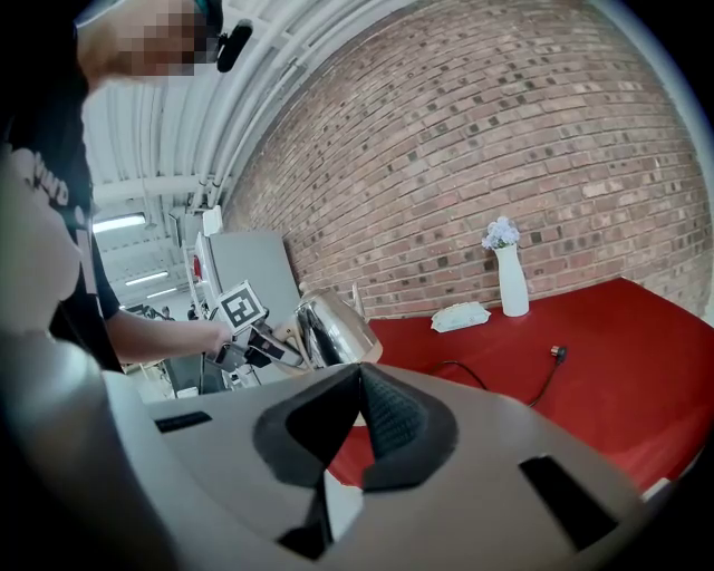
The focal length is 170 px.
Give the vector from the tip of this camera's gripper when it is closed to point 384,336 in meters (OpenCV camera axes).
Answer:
(0.116, 0.182, 0.586)

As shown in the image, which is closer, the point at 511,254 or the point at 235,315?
the point at 235,315

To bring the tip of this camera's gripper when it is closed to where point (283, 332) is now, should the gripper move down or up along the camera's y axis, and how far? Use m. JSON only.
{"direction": "down", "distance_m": 0.053}

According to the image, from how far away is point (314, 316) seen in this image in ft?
1.033

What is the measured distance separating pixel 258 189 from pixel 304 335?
1.683 metres

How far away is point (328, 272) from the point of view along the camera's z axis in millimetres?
1056

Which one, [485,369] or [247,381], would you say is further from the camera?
[247,381]

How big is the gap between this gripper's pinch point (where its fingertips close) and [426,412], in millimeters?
66

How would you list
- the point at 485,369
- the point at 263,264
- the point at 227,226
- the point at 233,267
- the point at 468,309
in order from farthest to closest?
the point at 227,226, the point at 263,264, the point at 233,267, the point at 468,309, the point at 485,369

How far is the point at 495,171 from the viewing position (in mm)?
449

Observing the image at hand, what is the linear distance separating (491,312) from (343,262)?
0.768 metres

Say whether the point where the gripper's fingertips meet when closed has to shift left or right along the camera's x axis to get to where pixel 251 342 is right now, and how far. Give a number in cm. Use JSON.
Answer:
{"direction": "left", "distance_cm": 18.2}

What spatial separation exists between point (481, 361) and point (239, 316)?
52.9cm

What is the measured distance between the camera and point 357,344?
0.309 metres

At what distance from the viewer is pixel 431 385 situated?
6.9 centimetres

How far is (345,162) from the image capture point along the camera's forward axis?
0.794m

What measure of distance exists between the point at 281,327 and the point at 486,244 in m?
0.644

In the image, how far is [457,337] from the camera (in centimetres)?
48.4

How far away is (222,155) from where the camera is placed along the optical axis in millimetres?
1155

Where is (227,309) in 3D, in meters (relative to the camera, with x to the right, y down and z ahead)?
(-0.219, 0.047, 0.237)

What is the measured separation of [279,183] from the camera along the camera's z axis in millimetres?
1154

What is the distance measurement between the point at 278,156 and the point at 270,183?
0.775 ft

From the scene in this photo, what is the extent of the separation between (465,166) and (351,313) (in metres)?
0.678

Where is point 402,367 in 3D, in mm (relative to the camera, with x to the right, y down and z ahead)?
(125, 250, 448)

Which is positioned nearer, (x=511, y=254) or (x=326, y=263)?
(x=511, y=254)

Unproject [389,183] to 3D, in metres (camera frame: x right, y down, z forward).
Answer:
(0.141, -0.445, 0.698)

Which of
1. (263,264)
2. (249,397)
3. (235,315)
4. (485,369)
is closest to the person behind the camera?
(249,397)
